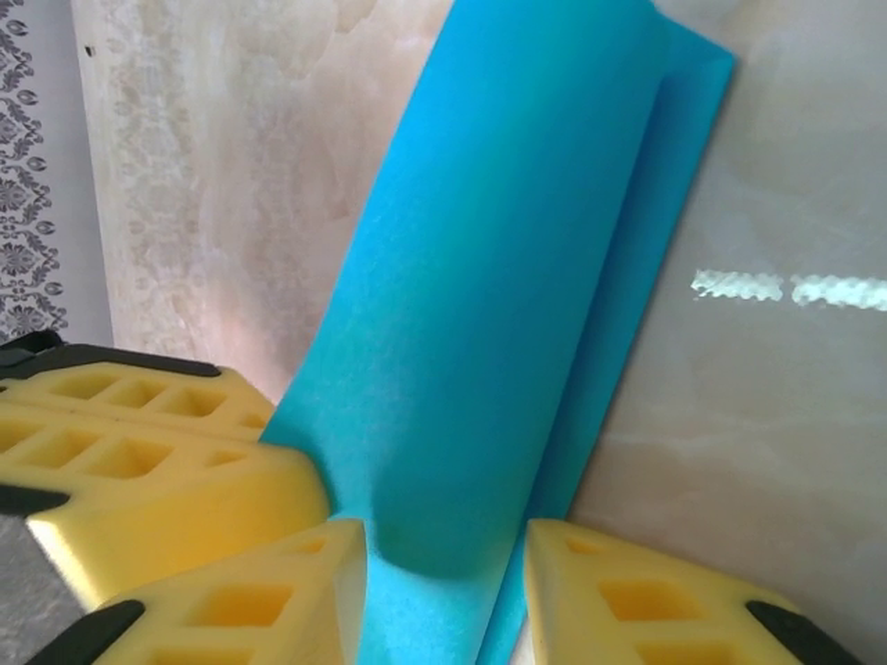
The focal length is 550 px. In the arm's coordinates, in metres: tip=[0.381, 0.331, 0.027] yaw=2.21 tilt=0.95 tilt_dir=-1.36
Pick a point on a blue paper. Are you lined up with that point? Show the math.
Blue paper: pixel (423, 401)
Spot straight below the gripper: (447, 544)
Gap right in the picture ≈ 0.005 m, ignoring height (the point only appears left of the landing spot because of the viewpoint)
Gap up in the picture ≈ 0.027 m
Picture right, in the arm's axes = (cos(yaw), sin(yaw)) = (cos(2.21), sin(2.21)) = (-0.597, 0.803)
Picture up, in the arm's axes = (-sin(yaw), cos(yaw)) = (-0.803, -0.597)
Move = gap right * picture right + gap up * picture up = 0.005 * (-0.597, 0.803) + 0.027 * (-0.803, -0.597) = (-0.025, -0.012) m
Goal = tip + move = (0.381, 0.331) + (-0.025, -0.012) = (0.356, 0.319) m
Length of the move = sqrt((-0.025)^2 + (-0.012)^2) = 0.028 m
Lined up (within 0.02 m)? 0.028 >= 0.02, so no
